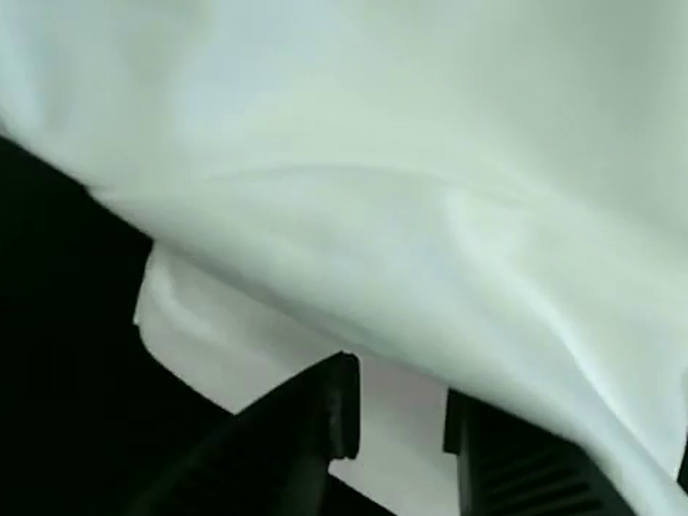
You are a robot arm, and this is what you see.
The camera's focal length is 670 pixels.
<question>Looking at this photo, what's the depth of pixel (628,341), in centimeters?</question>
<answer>15.5cm</answer>
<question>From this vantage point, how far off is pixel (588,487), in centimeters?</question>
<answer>10.2cm</answer>
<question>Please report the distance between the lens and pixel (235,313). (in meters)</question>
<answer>0.157m</answer>
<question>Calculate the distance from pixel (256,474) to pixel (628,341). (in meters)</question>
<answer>0.094m</answer>
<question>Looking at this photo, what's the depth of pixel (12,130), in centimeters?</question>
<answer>14.7cm</answer>
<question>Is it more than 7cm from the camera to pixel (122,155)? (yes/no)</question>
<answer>yes</answer>
